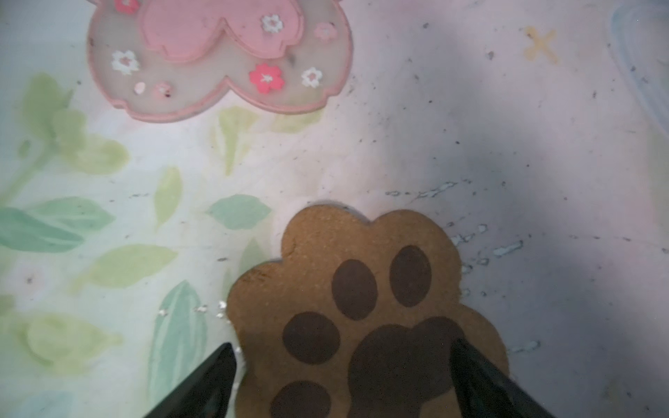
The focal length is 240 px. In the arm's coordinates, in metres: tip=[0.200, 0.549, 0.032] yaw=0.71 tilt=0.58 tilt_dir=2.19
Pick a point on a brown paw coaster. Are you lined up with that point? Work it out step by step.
Brown paw coaster: at (349, 317)
Where the gripper would land: (336, 341)
Error right in the image ≈ 0.006 m
Error up in the image ≈ 0.010 m
Image right, in the arm's axes = (cos(yaw), sin(yaw)) = (cos(0.71), sin(0.71)) = (0.758, 0.652)
Image up, in the arm's axes = (-sin(yaw), cos(yaw)) = (-0.652, 0.758)
Move = error right × image right + error up × image up = 0.006 × (0.758, 0.652) + 0.010 × (-0.652, 0.758) = (-0.002, 0.011) m
New position = tip + move = (0.200, 0.549) + (-0.002, 0.011) = (0.198, 0.560) m
Distance to move = √((-0.002)² + 0.011²) = 0.011 m
Lined up (within 0.02 m)? 0.011 < 0.02, so yes
